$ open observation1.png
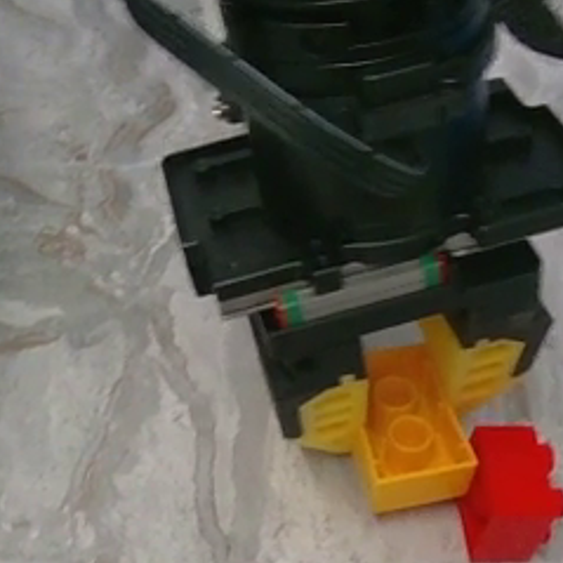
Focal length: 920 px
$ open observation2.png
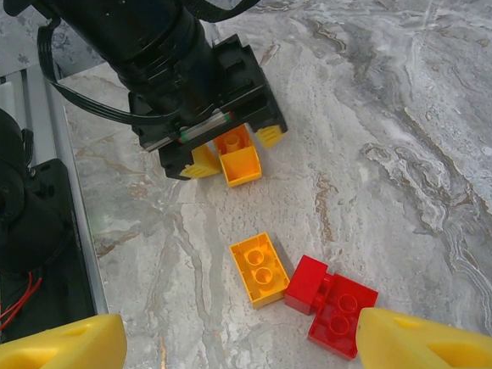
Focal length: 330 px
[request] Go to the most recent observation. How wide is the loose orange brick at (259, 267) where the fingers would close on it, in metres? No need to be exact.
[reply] 0.03m
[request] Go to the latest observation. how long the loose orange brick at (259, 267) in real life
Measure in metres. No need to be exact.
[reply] 0.05m
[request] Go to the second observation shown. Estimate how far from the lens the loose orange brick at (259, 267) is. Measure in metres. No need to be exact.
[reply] 0.25m
